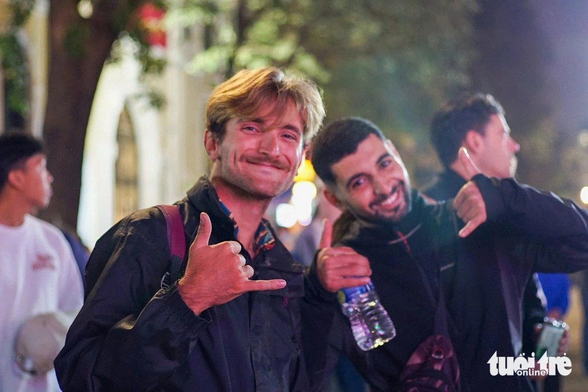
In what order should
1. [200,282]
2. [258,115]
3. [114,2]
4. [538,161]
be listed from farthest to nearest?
[538,161] > [114,2] > [258,115] > [200,282]

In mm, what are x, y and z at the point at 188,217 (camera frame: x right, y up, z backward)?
(-396, -80, -2664)

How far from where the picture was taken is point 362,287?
3109 mm

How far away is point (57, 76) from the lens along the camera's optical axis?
744cm

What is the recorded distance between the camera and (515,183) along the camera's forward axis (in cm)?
307

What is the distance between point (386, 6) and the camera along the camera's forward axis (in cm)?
1627

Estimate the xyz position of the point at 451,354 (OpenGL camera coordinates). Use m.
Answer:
(0.64, -0.64, -2.88)

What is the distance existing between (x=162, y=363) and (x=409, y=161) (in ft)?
62.1

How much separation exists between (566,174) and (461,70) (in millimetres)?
10072

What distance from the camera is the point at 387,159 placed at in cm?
337

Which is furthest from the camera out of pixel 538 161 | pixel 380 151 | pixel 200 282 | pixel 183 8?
pixel 538 161

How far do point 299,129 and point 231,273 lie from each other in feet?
2.76

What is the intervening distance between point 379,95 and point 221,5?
655 cm

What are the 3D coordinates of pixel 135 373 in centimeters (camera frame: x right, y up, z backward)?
(-50, -56, -224)

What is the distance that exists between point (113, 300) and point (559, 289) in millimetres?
4858

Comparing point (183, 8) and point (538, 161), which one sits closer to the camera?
point (183, 8)

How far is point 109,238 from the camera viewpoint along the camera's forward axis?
8.30 feet

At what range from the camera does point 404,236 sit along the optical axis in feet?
10.8

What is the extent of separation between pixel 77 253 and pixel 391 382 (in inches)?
98.1

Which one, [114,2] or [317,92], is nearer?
[317,92]

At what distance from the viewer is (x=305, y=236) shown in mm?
7480

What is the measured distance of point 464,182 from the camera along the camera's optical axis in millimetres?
3975

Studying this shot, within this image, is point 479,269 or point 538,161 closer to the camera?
point 479,269
